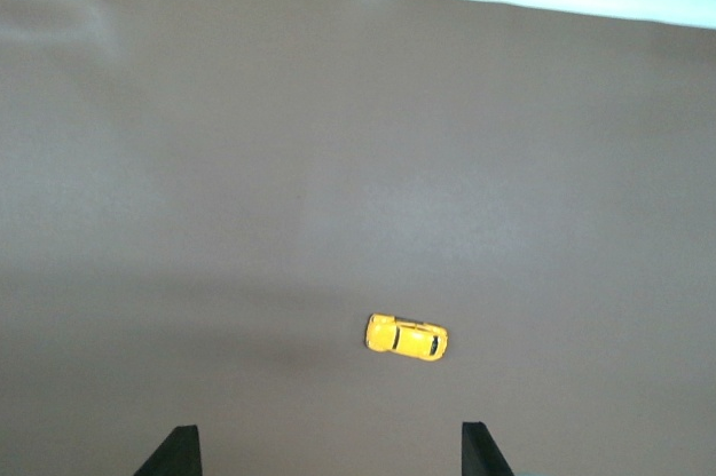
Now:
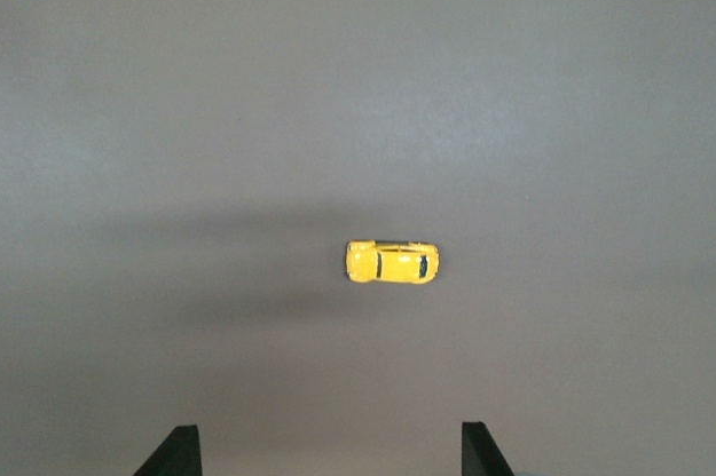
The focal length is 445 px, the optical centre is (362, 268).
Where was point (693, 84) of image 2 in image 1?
[668, 231]
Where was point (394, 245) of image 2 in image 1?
[411, 323]
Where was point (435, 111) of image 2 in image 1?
[461, 218]
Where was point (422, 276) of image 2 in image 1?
[431, 354]
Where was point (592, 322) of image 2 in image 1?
[574, 419]
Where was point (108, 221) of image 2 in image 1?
[166, 262]
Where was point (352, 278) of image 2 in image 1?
[370, 346]
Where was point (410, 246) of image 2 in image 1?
[425, 326]
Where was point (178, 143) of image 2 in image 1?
[243, 208]
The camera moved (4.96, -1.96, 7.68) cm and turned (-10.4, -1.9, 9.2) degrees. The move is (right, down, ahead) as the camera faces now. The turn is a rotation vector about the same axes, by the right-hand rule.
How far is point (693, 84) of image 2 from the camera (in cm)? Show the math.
In image 1: (668, 231)
Lens distortion: small
Without the rotation = (668, 231) rotated by (10.4, 1.9, -9.2) degrees = (687, 92)
Parallax in y = 92 − 84 = 8 px, too small to triangulate
Depth ≈ 47.7 cm
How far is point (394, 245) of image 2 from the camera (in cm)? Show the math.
In image 1: (411, 323)
Lens distortion: small
Without the rotation = (411, 323) rotated by (10.4, 1.9, -9.2) degrees = (427, 233)
Parallax in x = 427 − 394 = 33 px
Pixels from centre = 427 − 362 = 65 px
Depth = (focal length × move right − pixels from centre × move ahead) ÷ parallax = (445 × 4.96 − 65 × 7.68) ÷ 33 = (2207.2 − 499.2) ÷ 33 = 1708 ÷ 33 = 51.8 cm
